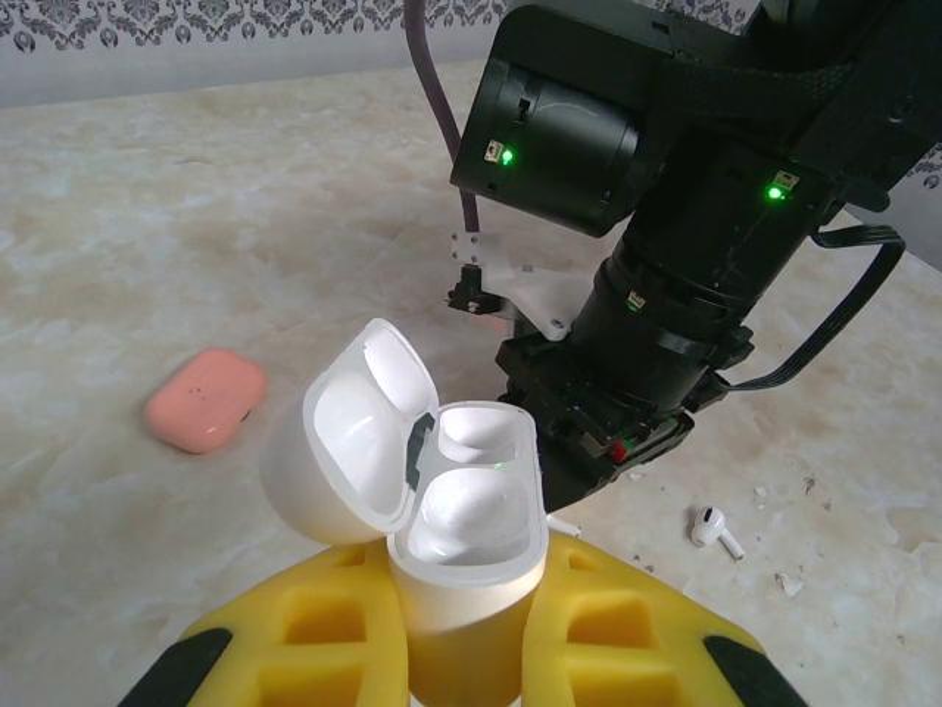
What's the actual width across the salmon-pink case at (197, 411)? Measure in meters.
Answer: 0.059 m
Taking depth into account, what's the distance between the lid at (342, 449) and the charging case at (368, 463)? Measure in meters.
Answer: 0.005 m
